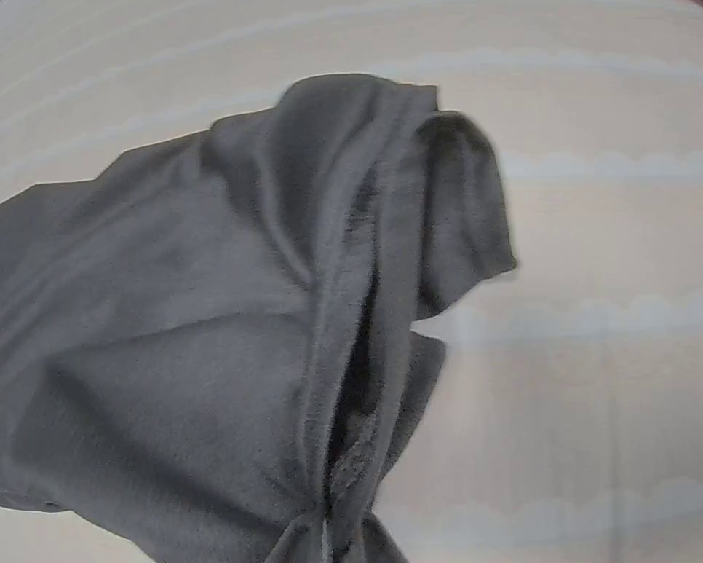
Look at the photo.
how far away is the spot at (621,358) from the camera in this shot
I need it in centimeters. 13.1 cm
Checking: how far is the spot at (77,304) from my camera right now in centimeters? 16.1 cm
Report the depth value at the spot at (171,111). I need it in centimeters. 22.6 cm
